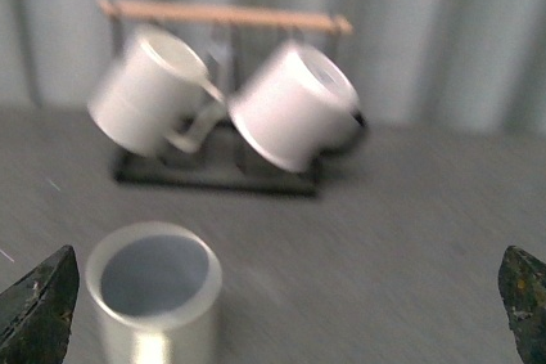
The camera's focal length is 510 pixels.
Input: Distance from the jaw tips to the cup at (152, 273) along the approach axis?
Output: 20.6 centimetres
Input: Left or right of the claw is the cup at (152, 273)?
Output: left
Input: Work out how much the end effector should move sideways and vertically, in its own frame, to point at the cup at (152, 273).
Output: 7.2 centimetres left, 20.5 centimetres down
